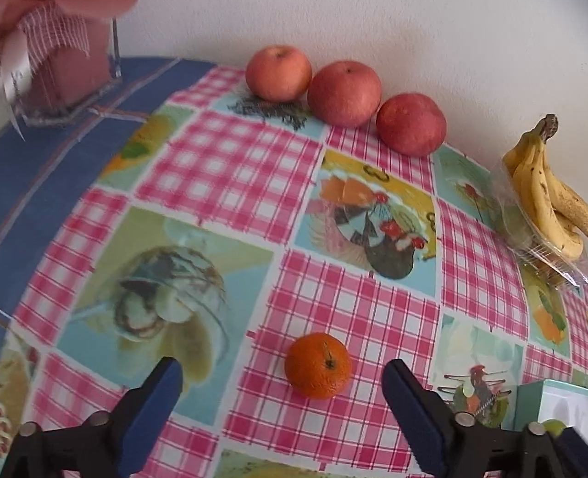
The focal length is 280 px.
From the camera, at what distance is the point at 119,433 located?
0.156 ft

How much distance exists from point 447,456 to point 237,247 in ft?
0.531

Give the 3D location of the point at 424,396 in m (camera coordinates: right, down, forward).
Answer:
(0.042, 0.047, 0.071)

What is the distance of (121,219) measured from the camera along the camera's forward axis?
6.94 inches

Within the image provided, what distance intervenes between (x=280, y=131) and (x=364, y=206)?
0.106 m

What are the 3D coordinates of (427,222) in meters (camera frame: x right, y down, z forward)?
(0.118, -0.018, 0.231)

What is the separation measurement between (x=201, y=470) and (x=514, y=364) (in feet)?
0.861

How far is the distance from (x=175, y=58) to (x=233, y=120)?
0.213 m

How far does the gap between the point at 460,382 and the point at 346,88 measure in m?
0.272

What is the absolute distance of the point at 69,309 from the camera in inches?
5.33

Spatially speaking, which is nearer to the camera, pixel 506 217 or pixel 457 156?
pixel 506 217

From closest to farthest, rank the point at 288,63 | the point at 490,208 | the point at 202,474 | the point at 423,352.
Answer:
1. the point at 202,474
2. the point at 423,352
3. the point at 288,63
4. the point at 490,208

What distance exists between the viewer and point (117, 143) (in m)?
0.217

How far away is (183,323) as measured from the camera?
150mm

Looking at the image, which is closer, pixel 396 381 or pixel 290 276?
pixel 396 381

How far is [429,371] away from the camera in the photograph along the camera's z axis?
0.163 meters

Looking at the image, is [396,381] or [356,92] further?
[356,92]

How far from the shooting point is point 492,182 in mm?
269

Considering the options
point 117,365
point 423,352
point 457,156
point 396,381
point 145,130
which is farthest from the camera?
point 457,156

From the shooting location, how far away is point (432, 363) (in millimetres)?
167

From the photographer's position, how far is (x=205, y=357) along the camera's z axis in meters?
0.143

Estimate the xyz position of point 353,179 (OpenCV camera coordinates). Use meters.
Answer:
(0.051, -0.051, 0.235)

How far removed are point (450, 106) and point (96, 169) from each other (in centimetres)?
40.1
